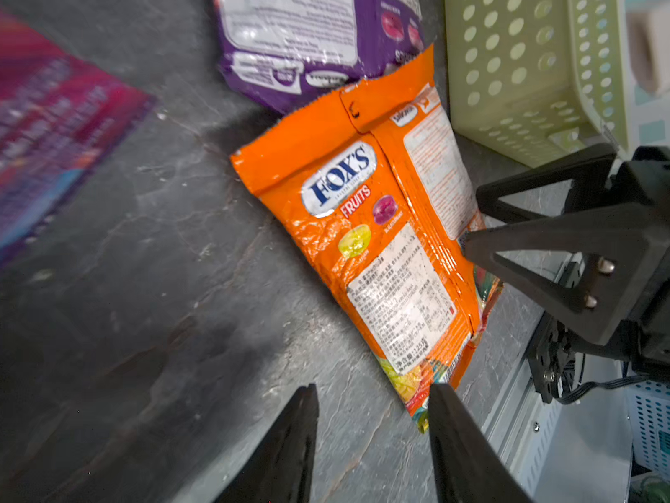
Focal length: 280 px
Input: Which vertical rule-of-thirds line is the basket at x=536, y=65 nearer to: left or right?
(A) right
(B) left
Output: A
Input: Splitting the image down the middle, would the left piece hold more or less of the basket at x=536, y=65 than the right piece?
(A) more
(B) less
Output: B
